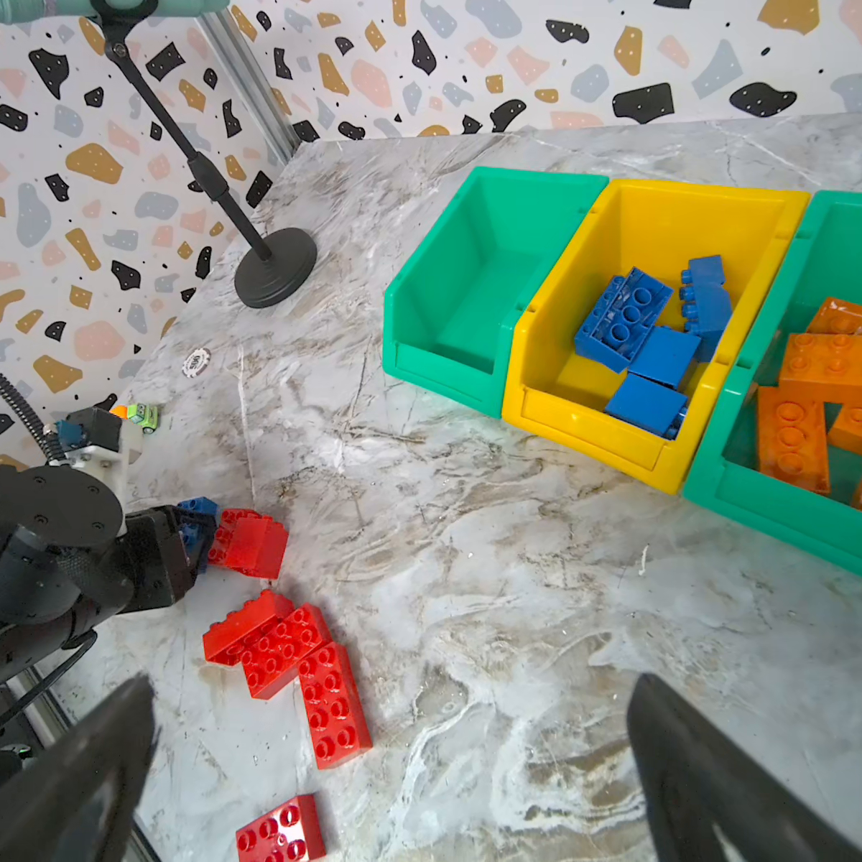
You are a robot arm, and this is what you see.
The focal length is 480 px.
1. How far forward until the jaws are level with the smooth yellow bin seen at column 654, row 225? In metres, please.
Approx. 0.313 m
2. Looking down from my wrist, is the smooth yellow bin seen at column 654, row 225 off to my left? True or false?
False
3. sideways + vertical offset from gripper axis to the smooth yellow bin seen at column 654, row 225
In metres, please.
Right: 0.187 m, then up: 0.055 m
